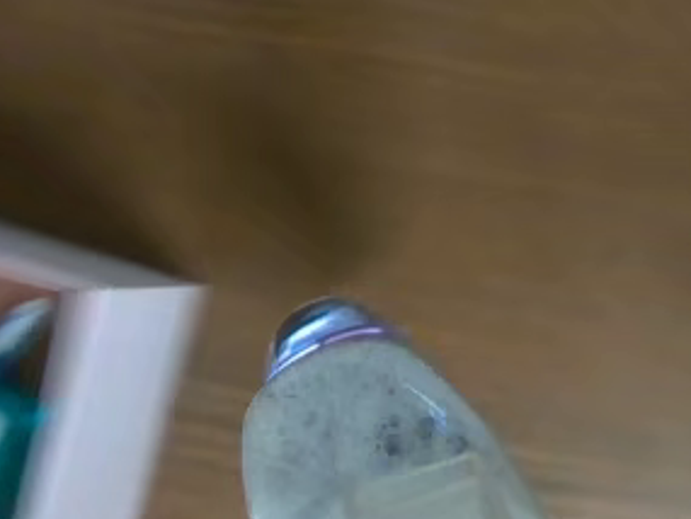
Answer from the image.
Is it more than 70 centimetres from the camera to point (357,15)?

Nope.

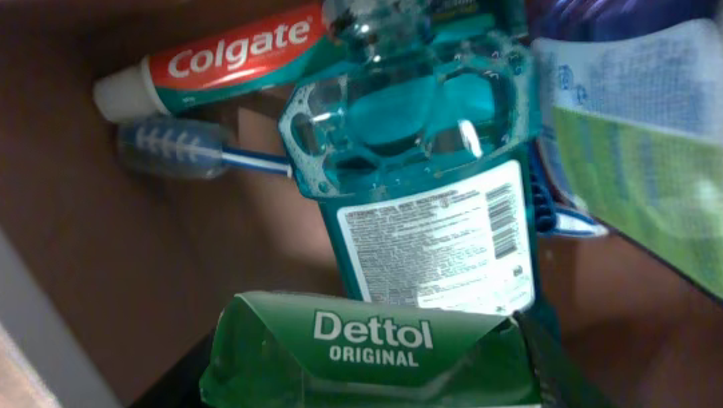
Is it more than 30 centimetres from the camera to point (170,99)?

Nope.

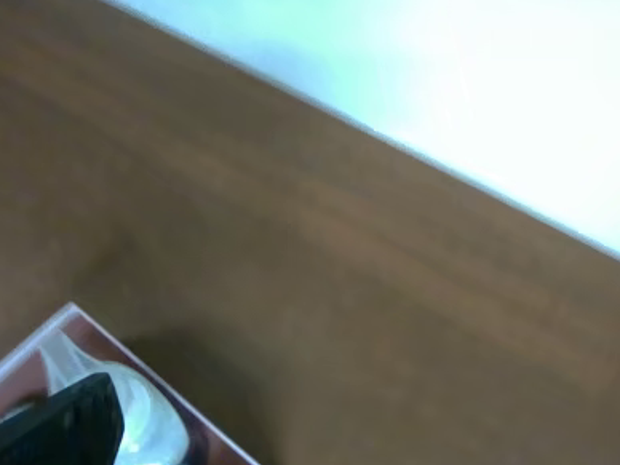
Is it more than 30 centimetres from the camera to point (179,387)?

Yep.

